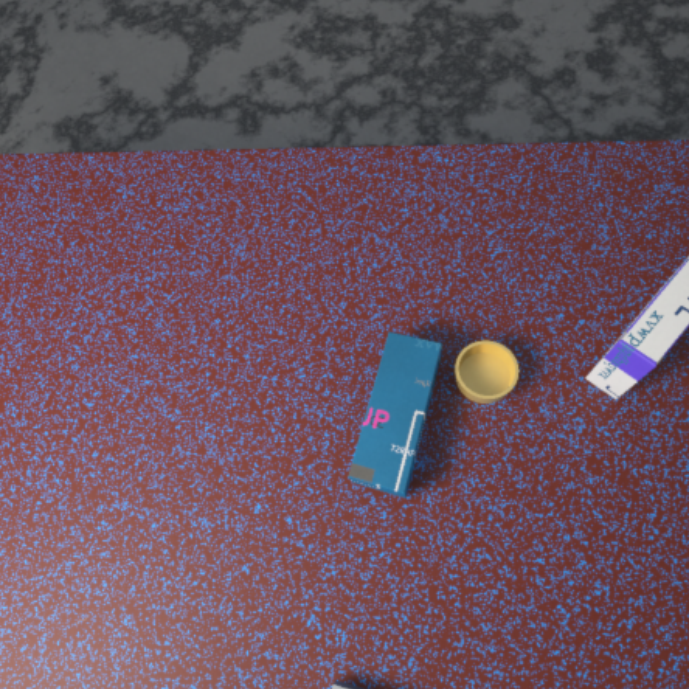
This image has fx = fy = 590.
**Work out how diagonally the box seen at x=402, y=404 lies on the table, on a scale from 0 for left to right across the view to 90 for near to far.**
74°

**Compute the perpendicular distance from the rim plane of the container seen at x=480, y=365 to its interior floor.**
1.5 centimetres

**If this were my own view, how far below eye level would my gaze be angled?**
69°

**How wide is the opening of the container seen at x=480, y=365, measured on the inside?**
3.6 centimetres

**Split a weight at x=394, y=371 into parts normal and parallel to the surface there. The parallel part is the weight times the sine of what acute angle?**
0°

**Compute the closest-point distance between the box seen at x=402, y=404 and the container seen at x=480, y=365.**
1.1 centimetres

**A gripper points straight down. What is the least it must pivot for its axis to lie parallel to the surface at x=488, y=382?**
90°

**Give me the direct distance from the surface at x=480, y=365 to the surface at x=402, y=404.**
6.9 centimetres

